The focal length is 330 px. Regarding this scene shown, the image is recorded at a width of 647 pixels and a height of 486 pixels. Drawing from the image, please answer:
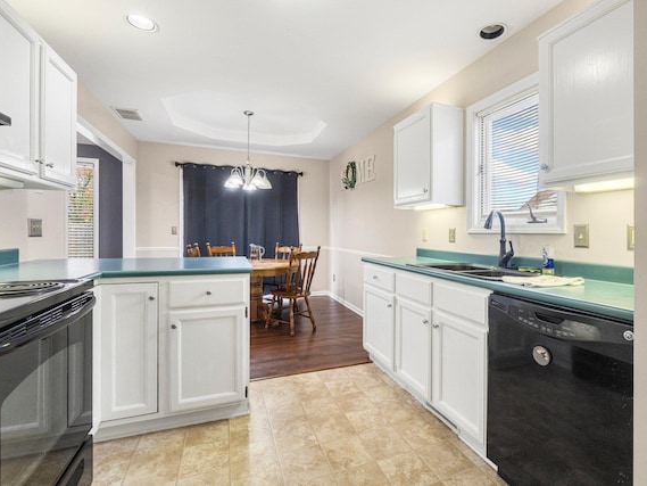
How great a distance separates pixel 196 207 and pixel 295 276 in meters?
2.05

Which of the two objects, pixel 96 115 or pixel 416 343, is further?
pixel 96 115

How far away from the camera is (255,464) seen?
163 cm

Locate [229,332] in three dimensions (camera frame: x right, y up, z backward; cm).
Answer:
(-55, -53, -197)

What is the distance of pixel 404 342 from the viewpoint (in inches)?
88.9

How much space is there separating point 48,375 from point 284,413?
1297mm

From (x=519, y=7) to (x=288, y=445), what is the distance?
2775 millimetres

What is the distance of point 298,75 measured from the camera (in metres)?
2.79

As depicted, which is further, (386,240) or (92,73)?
(386,240)

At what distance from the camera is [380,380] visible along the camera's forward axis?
2.51m

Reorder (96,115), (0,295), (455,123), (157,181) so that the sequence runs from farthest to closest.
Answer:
(157,181), (96,115), (455,123), (0,295)

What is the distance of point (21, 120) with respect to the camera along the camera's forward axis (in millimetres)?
1644

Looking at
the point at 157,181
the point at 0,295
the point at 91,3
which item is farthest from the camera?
the point at 157,181

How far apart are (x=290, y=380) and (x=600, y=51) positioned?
2625mm

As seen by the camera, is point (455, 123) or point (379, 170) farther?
point (379, 170)

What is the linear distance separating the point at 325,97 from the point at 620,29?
2.32 metres

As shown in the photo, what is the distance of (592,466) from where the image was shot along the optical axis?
1064 millimetres

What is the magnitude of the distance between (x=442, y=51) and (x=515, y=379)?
2200 mm

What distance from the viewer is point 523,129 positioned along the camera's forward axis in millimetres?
2127

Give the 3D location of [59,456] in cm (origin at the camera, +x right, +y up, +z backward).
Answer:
(-93, -76, -122)

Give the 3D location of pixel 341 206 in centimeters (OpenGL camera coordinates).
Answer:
(30, 58, -523)

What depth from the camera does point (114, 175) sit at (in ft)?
16.1

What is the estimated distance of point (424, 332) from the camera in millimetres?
2015
